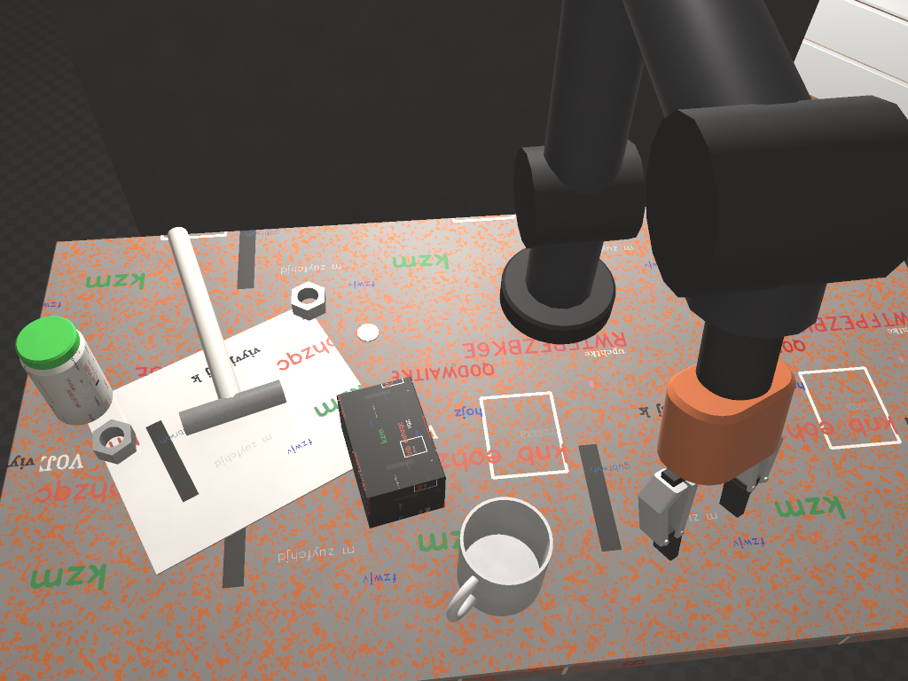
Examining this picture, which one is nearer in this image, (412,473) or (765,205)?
(765,205)

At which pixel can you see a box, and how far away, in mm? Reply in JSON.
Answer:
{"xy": [391, 451], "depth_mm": 832}

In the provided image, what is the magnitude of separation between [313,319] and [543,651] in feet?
1.501

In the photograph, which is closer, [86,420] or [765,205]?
[765,205]

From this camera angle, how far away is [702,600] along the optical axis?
82.6 centimetres

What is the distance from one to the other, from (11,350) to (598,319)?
1.300 m

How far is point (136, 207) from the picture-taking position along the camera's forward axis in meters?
1.454

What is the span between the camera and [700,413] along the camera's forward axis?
538 mm

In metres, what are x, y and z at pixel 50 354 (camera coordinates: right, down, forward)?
(-0.391, 0.013, 0.824)

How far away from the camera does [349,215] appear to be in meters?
1.526

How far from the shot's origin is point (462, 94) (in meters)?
1.340

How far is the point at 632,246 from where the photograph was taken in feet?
3.604

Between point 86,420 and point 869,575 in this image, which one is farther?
point 86,420

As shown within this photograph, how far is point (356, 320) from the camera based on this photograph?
39.93 inches

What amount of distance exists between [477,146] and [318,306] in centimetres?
55.4

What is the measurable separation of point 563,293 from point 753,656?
2.683 ft

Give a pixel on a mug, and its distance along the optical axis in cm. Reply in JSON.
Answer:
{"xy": [502, 555], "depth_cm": 84.3}

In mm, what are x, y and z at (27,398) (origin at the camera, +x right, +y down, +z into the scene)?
(-470, 64, 937)

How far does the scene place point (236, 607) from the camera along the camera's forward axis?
808 mm
